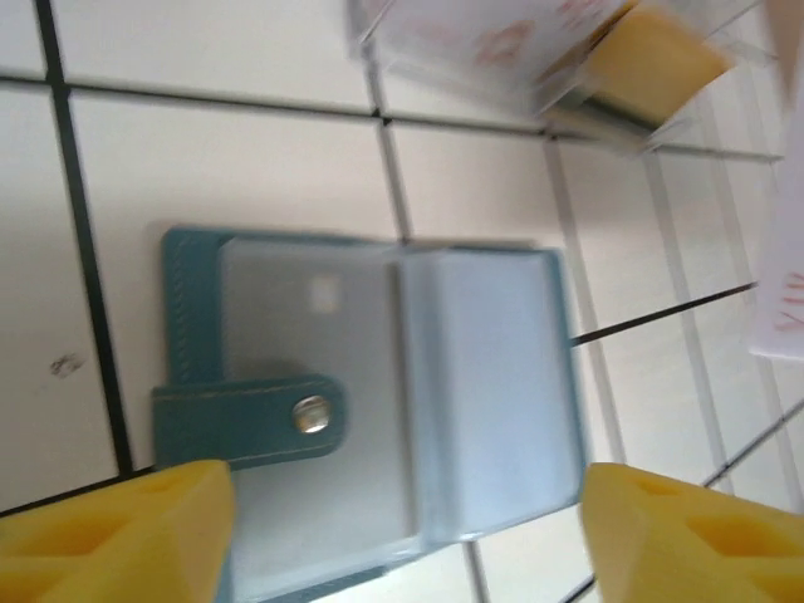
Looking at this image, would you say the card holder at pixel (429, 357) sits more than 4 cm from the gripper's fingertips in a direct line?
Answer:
yes
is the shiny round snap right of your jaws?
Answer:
no
